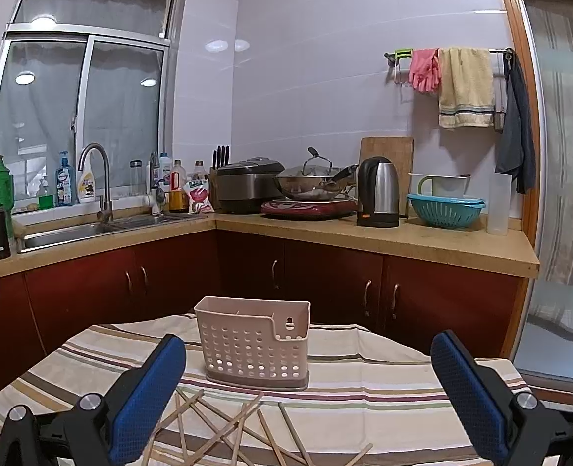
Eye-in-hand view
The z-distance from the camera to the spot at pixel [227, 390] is 47 cm.
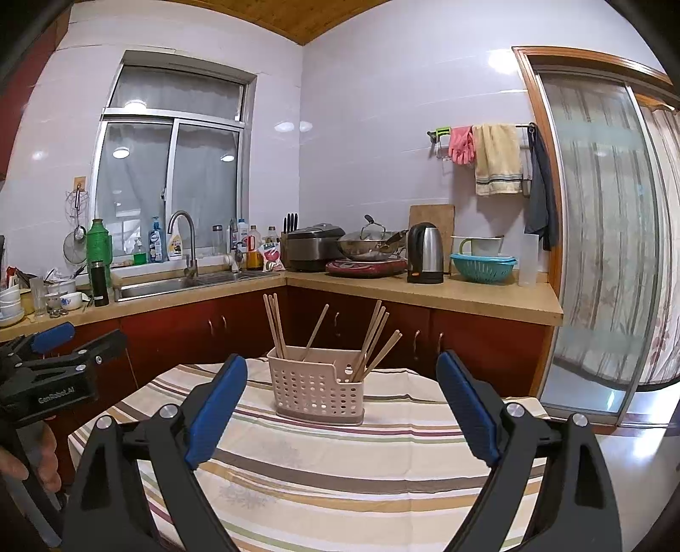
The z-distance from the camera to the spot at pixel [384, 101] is 133 cm.
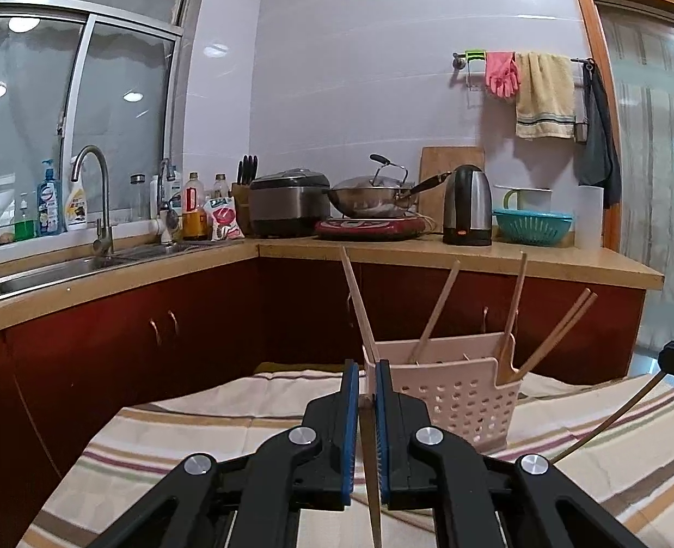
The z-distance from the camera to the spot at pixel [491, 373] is 32 cm.
